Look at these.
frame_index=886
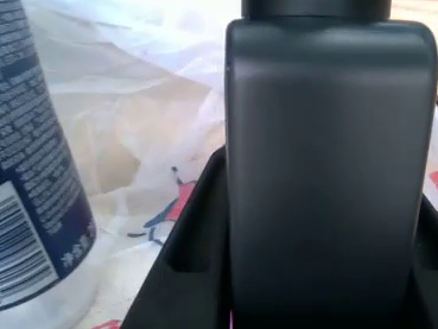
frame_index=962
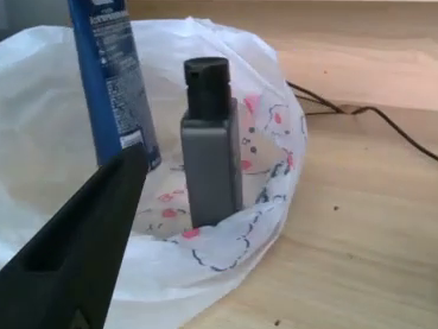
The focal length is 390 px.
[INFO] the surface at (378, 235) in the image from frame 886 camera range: 6.8 centimetres
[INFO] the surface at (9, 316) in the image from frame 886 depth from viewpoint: 13.8 centimetres
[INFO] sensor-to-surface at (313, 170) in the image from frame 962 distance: 40.8 centimetres
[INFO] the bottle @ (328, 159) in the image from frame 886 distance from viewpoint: 6.4 centimetres
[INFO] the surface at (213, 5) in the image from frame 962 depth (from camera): 63.5 centimetres
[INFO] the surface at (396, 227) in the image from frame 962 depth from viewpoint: 30.9 centimetres
